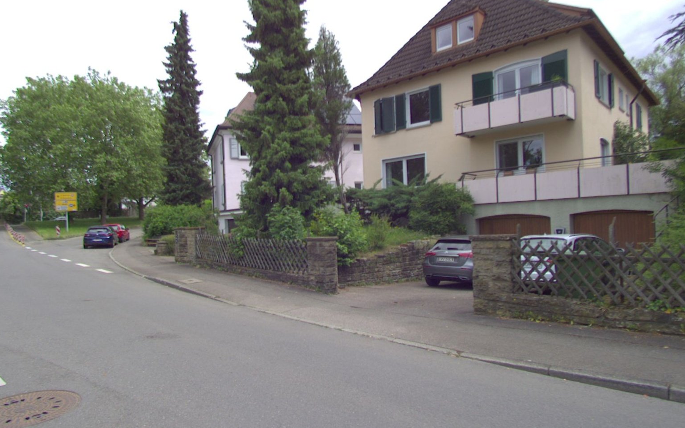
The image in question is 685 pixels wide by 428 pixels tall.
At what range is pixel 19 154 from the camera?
4959cm

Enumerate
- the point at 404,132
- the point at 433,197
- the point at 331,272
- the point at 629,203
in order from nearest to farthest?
1. the point at 331,272
2. the point at 629,203
3. the point at 433,197
4. the point at 404,132

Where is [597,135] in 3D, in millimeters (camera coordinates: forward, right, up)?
(17812, 9597, 2875)

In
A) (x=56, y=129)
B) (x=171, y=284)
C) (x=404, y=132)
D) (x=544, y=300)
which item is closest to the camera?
(x=544, y=300)

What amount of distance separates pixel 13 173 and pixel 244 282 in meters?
55.3

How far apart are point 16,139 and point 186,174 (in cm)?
3416

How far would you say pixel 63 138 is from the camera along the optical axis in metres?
49.9

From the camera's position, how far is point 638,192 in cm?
1387

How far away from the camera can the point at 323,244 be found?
10.1 meters

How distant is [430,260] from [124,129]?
50.6 m

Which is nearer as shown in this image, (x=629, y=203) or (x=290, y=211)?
(x=290, y=211)

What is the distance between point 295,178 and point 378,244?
3.19 meters

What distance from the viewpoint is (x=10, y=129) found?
5789 centimetres

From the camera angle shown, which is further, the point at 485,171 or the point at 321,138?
the point at 485,171

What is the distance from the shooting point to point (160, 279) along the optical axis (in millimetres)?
12335

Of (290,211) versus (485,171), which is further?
(485,171)

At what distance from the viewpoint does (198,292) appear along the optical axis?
1014 centimetres

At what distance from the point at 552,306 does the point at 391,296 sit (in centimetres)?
375

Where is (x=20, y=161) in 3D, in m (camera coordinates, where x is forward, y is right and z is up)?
(52.25, -39.67, 6.36)

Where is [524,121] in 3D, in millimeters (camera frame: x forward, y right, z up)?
(16753, 6528, 3224)

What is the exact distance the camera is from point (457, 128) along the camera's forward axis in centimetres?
1762

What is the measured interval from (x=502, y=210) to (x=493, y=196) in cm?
61

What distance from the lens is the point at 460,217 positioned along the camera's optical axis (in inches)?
685
